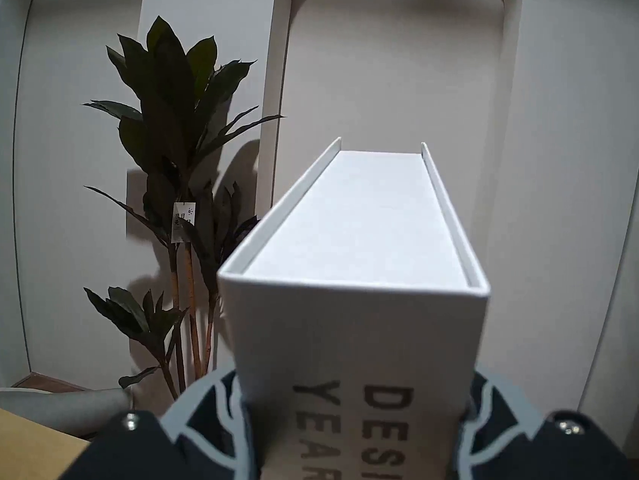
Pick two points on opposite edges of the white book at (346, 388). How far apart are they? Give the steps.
Actual size: about 5.5 cm
Opposite edges: (254, 413), (477, 354)
Size in the image = sqrt((477 - 254)^2 + (413 - 354)^2) = 231 px
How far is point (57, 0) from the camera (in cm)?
131.6
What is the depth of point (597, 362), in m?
1.479
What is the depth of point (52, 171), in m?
1.466
